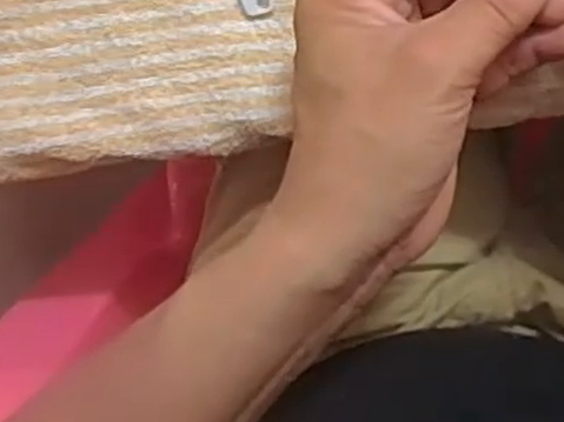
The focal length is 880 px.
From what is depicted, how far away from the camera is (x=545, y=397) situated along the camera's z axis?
0.425 metres

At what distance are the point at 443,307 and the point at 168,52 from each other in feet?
0.586

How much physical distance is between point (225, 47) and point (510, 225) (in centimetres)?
20.6

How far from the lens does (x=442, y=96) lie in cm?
26.7

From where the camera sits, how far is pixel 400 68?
0.880ft

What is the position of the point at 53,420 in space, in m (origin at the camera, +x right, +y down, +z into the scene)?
(-0.077, 0.072, 0.324)

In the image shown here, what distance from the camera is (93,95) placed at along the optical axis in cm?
35.3

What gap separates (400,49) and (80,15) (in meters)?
0.141

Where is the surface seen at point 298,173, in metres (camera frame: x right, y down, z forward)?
(0.006, -0.012, 0.288)

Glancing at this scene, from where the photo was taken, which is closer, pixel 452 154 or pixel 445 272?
pixel 452 154

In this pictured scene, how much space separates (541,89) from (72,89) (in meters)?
0.186

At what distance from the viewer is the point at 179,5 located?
0.344 m

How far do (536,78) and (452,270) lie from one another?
0.124 m

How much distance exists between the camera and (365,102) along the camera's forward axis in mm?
271

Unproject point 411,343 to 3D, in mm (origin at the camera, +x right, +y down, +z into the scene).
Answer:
(63, 64, 423)

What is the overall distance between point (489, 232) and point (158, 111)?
0.657 feet

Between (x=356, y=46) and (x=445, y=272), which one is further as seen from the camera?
(x=445, y=272)

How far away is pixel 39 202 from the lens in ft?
2.923

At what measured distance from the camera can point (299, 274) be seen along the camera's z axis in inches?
11.28

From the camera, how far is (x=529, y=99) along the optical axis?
0.343 meters
